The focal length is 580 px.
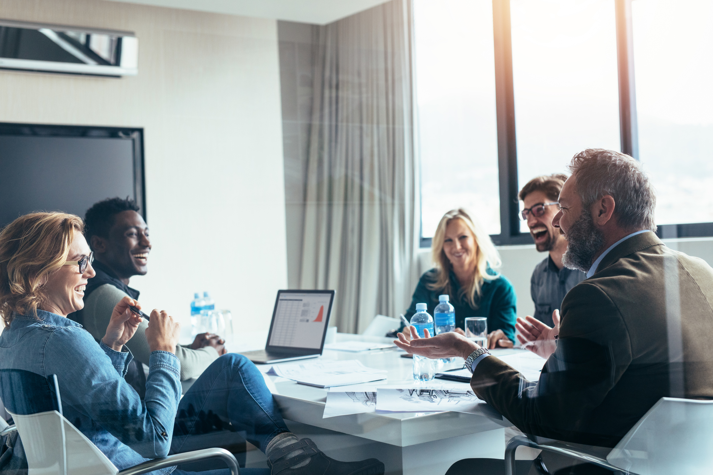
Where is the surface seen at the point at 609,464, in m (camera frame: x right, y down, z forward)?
(0.57, 0.51, 1.30)

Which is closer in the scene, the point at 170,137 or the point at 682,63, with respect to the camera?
the point at 170,137

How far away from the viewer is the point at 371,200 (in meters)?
2.06

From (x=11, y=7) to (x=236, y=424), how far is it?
115 centimetres

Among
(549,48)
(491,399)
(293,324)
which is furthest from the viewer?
(549,48)

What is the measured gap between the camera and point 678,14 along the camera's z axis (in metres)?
1.95

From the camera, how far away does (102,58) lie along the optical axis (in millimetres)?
1410

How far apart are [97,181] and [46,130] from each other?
156 mm

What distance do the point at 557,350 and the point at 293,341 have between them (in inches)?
39.1

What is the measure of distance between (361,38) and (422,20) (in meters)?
0.37

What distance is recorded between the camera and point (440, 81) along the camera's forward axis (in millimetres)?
2445

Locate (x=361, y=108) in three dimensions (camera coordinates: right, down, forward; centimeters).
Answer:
(2, -45, 203)

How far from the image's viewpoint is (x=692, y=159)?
2.08m

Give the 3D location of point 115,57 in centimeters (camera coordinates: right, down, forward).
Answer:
(-59, -44, 143)

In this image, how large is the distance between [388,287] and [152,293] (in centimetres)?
115

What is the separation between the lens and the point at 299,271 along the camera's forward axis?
1.80 m

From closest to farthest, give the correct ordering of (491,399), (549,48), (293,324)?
(491,399)
(293,324)
(549,48)

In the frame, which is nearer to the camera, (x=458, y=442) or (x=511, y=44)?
(x=458, y=442)

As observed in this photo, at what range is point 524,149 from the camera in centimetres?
247

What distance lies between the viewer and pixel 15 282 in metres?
1.26

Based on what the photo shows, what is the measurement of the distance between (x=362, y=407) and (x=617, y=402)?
0.57 metres

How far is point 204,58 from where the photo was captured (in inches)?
61.6
